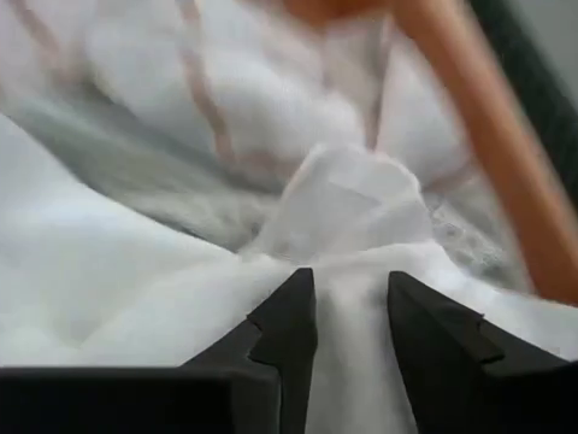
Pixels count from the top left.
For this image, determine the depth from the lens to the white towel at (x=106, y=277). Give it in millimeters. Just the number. 122
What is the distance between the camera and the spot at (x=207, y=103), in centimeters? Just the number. 13.8
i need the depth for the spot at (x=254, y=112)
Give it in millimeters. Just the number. 138
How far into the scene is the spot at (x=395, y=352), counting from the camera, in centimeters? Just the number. 9.4
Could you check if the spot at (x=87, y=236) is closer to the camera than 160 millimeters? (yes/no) Yes.
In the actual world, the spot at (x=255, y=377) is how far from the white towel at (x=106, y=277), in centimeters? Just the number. 9.4
